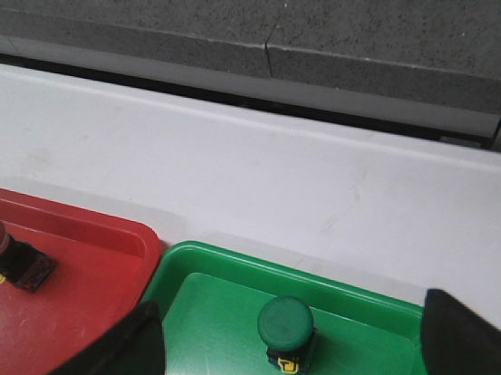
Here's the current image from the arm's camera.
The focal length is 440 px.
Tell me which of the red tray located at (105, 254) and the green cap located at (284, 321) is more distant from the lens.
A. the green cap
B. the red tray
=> B
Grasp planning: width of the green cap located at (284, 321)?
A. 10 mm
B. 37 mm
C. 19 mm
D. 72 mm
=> B
